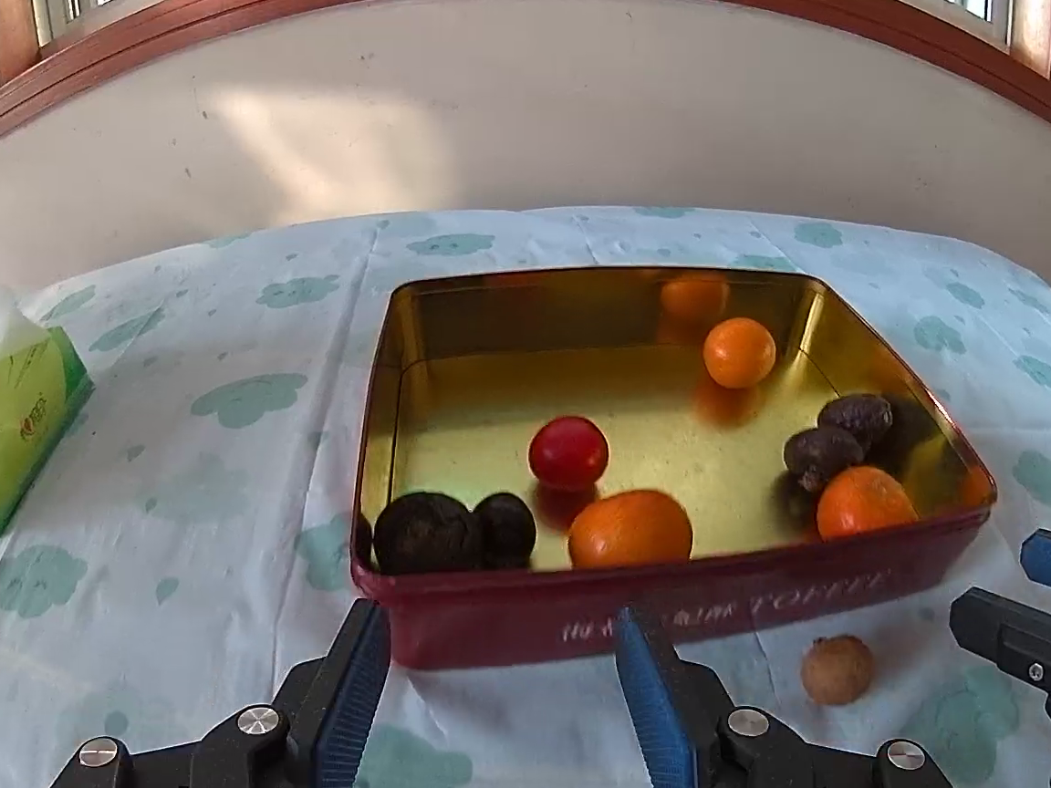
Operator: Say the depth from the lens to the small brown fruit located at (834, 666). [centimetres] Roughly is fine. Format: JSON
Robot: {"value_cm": 15}
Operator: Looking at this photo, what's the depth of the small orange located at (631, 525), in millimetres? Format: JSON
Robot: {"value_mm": 169}
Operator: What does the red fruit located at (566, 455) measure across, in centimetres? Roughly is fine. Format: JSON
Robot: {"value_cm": 3}
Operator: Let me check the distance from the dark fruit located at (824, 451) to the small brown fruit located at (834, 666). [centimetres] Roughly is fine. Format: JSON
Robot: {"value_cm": 9}
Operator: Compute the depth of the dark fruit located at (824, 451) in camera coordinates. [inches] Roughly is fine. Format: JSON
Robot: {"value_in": 8}
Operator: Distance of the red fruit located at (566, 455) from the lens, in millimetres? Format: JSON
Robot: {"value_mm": 213}
